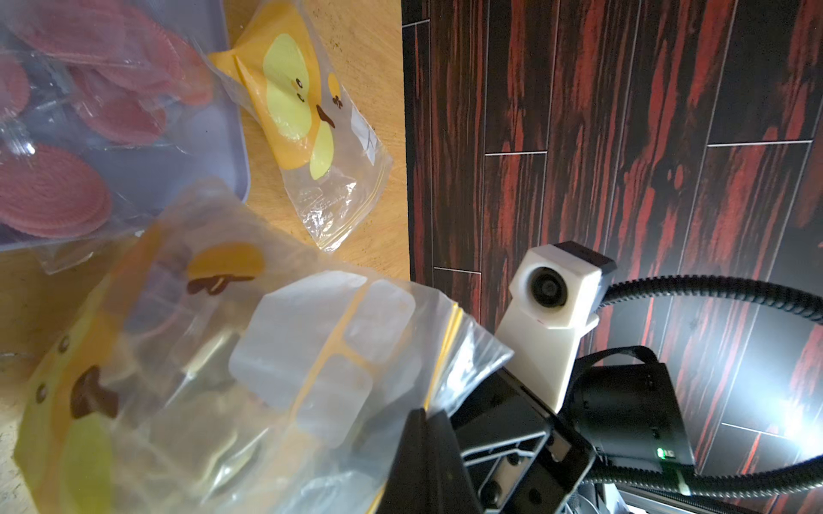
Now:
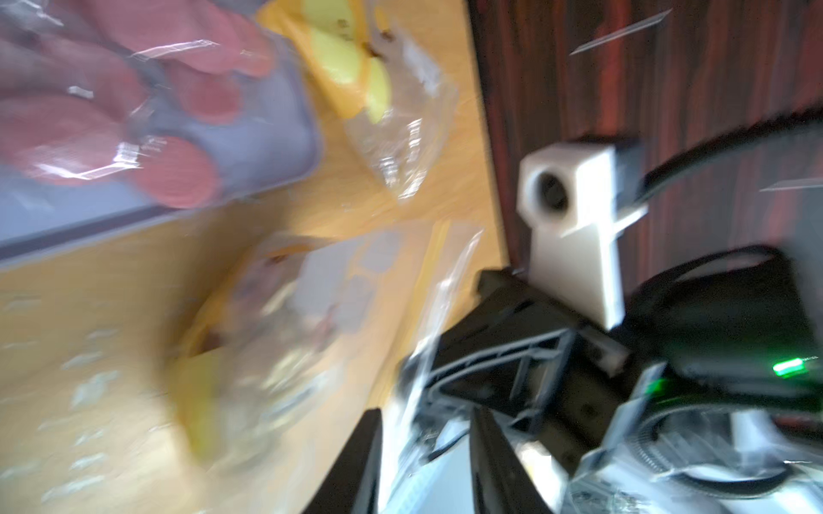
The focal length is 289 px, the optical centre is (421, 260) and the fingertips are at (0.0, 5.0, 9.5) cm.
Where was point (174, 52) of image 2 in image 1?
[93, 63]
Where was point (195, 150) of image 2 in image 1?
[83, 169]
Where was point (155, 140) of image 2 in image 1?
[29, 151]
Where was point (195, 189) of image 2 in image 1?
[66, 216]
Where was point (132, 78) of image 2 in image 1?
[19, 75]
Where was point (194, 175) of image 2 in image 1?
[71, 199]
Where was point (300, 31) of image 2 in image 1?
[256, 82]
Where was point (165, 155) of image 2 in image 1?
[39, 170]
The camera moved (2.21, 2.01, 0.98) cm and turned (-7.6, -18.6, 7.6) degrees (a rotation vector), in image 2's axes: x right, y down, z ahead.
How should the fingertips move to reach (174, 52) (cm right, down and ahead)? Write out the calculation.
Match in image 1: (93, 63)
Lens distortion: small, but non-square pixels can throw off triangulation
Depth by eye ≈ 17.6 cm
Right of the camera ≈ -15.1 cm
Down from the camera ≈ -11.9 cm
From the fingertips = (right, down, depth) − fingertips = (-15.1, -11.9, 17.6) − (0.0, 5.0, 9.5) = (-15.1, -16.9, 8.1) cm
Is that point where the fingertips would close? no
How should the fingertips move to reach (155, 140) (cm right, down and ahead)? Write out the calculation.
Match in image 1: (29, 151)
Lens distortion: small
Corrected for the turn = (29, 151) rotated by (7.6, 18.6, -7.6) degrees = (201, 179)
Parallax in x = 201 − 155 = 46 px
Pixels from centre = 201 − 421 = -220 px
Depth = (focal length × move right − pixels from centre × move ahead) / parallax = (289 × 2.21 − (-220) × 0.98) / 46 = (638.69 − (-215.6)) / 46 = 854.29 / 46 = 18.6 cm
Right of the camera ≈ -17.2 cm
Down from the camera ≈ -7.2 cm
From the fingertips = (right, down, depth) − fingertips = (-17.2, -7.2, 18.6) − (0.0, 5.0, 9.5) = (-17.2, -12.2, 9.1) cm
Is that point where the fingertips would close? no
